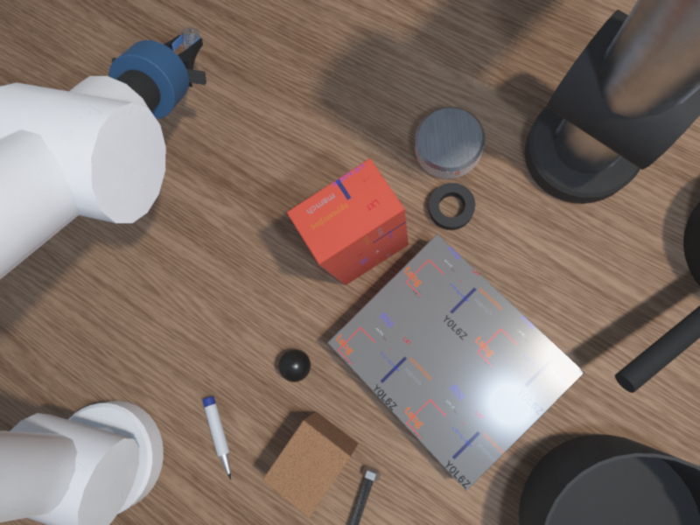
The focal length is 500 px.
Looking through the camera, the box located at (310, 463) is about 0.543 meters away.
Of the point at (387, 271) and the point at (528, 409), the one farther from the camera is the point at (387, 271).
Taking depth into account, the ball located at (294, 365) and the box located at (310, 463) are 0.111 meters apart.
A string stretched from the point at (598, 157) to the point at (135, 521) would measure 0.696 meters.
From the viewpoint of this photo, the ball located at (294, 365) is 0.596 meters away.
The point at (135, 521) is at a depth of 0.631 meters.
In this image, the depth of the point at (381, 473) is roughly 0.601 meters.
